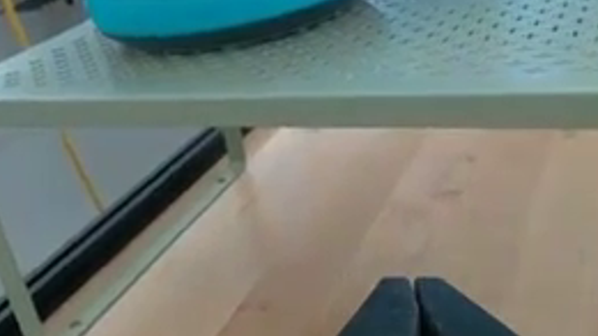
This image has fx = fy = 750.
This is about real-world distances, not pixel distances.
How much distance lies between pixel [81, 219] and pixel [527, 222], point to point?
Going straight from pixel [81, 219] to pixel [527, 222] covers 221.6cm.

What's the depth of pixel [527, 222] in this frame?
Looking through the camera, pixel [527, 222] is about 42.7cm away.

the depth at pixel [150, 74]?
Measured from the camera, pixel [150, 74] is 30.1cm away.

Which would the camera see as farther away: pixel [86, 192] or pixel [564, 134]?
Comparing how far pixel [86, 192] and pixel [564, 134] are from the camera, the farther is pixel [86, 192].

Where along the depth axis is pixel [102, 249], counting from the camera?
Looking through the camera, pixel [102, 249] is about 48.2cm away.

